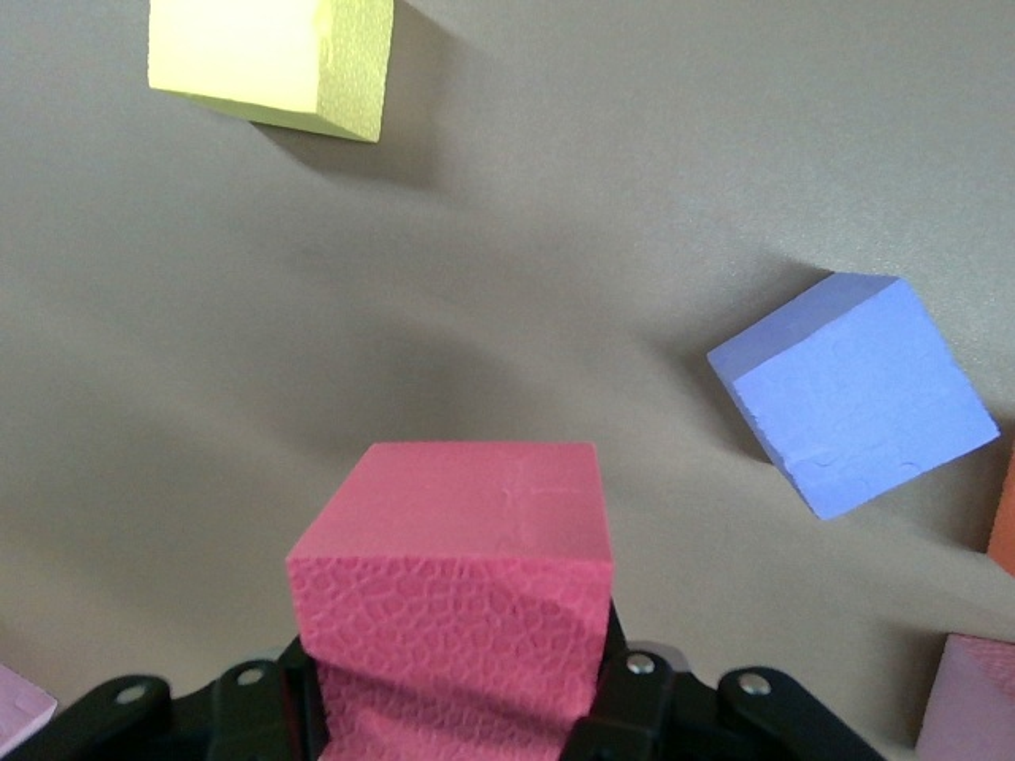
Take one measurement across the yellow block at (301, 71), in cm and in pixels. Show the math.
True size ≈ 8.7 cm
Opposite edges: (148, 71), (387, 71)
Size in the image = 387 − 148 = 239 px
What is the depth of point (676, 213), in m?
0.247
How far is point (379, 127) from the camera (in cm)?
26.0
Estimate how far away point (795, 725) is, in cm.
9.5
